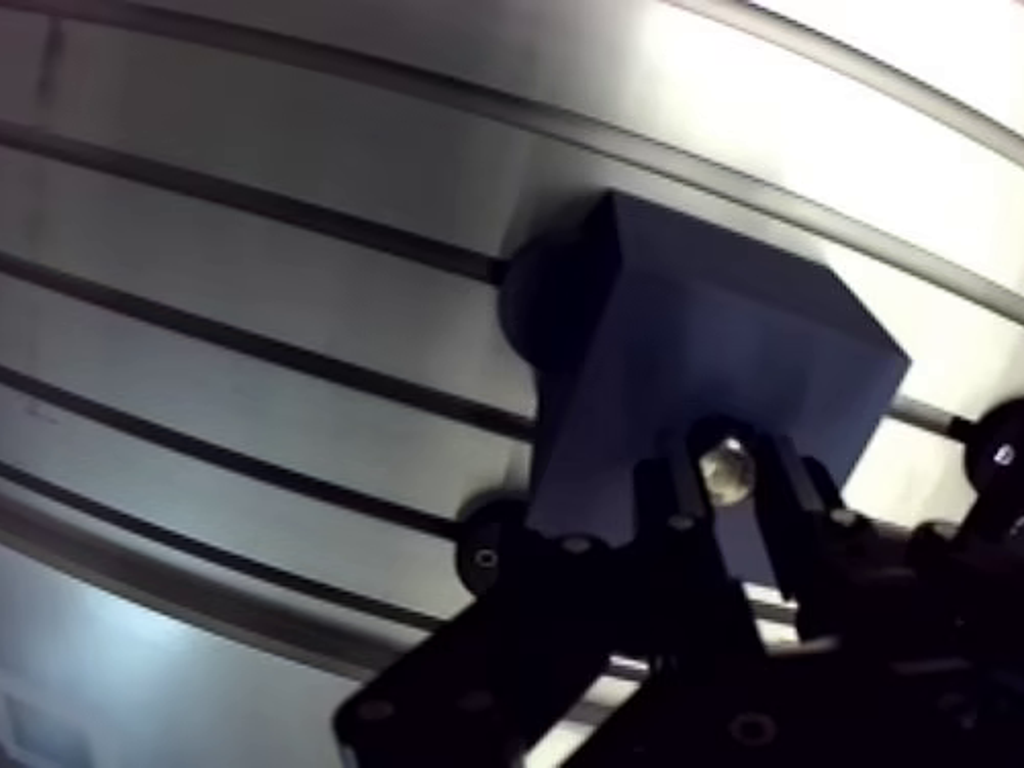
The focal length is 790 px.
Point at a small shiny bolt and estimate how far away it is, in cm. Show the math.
Location: (728, 452)
Edges: (717, 446), (740, 500)
Size in the image = √((740 - 717)² + (500 - 446)²) = 59 px
True size ≈ 1.4 cm
Distance from the camera = focal length × true size / size in the image = 790 × 1.4 / 59 = 18.7 cm
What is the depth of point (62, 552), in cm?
28.6
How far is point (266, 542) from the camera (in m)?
0.29
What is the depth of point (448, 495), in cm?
27.7
